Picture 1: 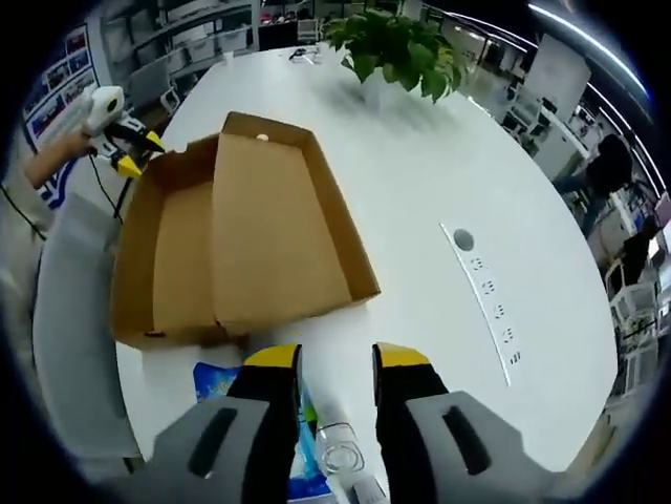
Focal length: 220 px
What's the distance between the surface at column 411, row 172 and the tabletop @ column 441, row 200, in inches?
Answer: 3.0 inches
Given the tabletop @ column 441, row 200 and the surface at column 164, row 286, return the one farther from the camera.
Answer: the tabletop @ column 441, row 200
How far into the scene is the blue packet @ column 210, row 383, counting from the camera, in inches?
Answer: 6.5 inches
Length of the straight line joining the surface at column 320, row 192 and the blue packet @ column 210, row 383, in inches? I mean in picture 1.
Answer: 11.2 inches
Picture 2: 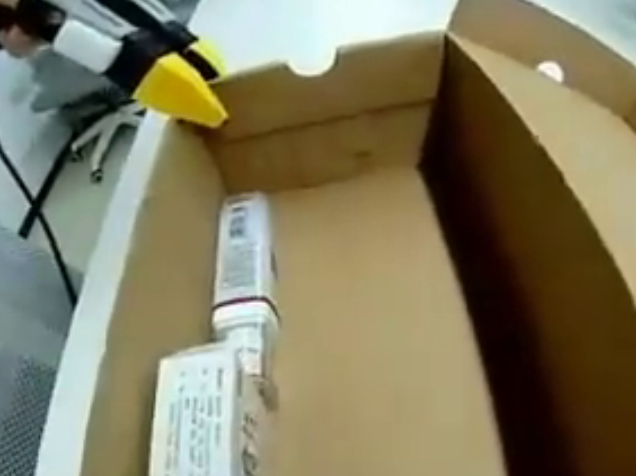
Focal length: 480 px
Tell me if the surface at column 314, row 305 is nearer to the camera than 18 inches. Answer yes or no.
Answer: yes
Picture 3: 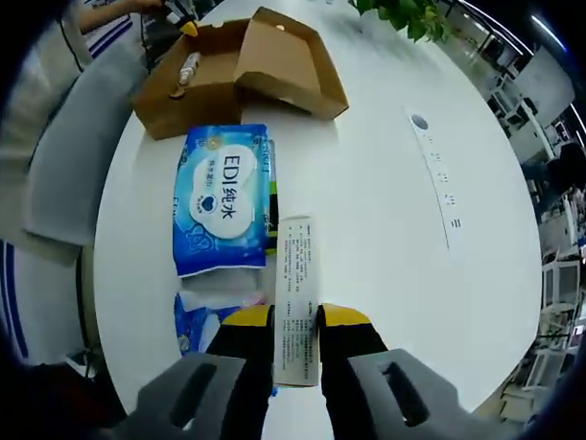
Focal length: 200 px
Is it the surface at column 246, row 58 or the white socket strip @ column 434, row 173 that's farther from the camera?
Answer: the white socket strip @ column 434, row 173
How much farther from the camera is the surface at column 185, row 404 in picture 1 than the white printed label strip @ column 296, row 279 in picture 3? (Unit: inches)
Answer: 2.0 inches
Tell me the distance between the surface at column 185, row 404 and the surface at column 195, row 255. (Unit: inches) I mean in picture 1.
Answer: 8.3 inches
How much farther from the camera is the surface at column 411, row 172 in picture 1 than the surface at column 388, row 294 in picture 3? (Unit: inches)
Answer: 6.3 inches
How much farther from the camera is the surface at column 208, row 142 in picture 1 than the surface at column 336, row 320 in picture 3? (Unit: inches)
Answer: 7.7 inches
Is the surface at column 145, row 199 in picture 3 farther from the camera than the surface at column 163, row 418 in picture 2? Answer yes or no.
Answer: yes
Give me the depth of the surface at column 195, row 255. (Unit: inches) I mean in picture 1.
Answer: 10.8 inches
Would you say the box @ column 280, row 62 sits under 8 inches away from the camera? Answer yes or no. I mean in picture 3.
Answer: no
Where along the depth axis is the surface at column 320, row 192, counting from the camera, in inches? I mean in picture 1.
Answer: 12.4 inches
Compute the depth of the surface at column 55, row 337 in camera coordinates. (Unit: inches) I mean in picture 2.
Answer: 11.2 inches
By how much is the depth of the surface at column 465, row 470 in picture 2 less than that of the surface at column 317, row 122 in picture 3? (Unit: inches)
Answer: 4.8 inches
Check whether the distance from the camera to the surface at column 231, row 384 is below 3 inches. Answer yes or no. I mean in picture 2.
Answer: no
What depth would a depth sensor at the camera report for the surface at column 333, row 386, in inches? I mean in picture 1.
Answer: 8.3 inches
